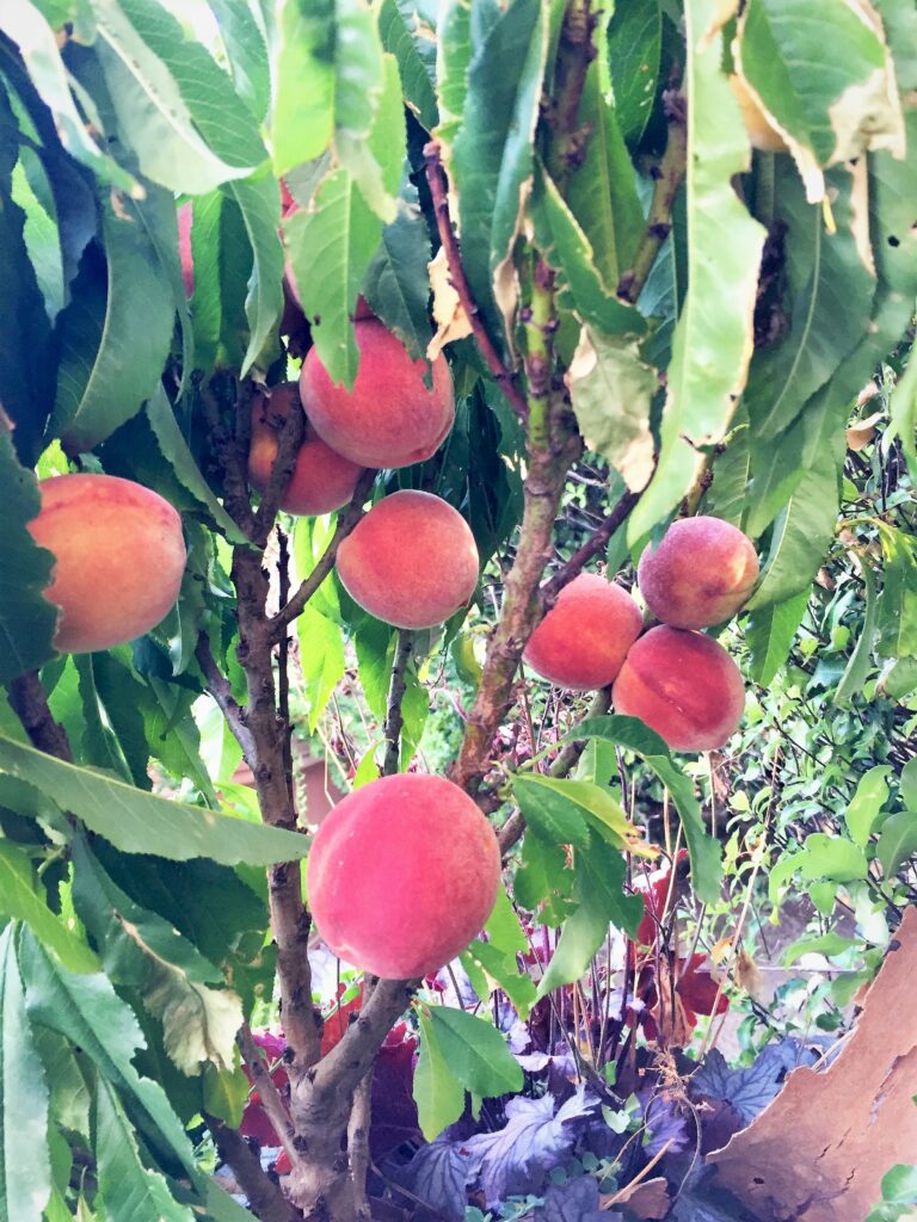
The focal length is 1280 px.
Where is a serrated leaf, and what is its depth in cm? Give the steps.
Position in the image: (117, 338)
Edge pixels: (86, 448), (135, 205)
Span in the image = √((135 − 86)² + (448 − 205)²) = 248 px
Actual span ≈ 9.8 cm
Depth = focal length × actual span / span in the image = 1280 × 9.8 / 248 = 50.6 cm
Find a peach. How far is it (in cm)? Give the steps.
Position in the image: (402, 874)
Edge pixels: (363, 969), (444, 778)
Span in the image = √((444 − 363)² + (969 − 778)²) = 207 px
Actual span ≈ 8.8 cm
Depth = focal length × actual span / span in the image = 1280 × 8.8 / 207 = 54.4 cm
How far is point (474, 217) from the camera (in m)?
0.465
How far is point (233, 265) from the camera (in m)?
0.566
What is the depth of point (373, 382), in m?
0.559
